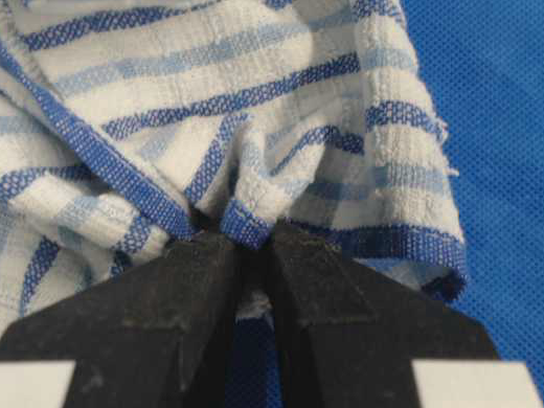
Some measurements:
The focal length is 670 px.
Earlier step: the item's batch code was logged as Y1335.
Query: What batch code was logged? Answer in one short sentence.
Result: The batch code logged was Y1335.
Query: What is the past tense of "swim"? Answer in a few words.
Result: It is "swam"
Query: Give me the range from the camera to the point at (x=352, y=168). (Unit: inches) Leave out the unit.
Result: 5.1
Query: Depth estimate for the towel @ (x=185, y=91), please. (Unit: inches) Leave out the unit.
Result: 5.2
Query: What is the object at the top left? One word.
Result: Towel
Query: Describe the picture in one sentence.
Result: A dark two-fingered gripper pinches a white cloth with blue stripes above a textured blue surface.
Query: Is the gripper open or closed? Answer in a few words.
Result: Closed, or nearly so
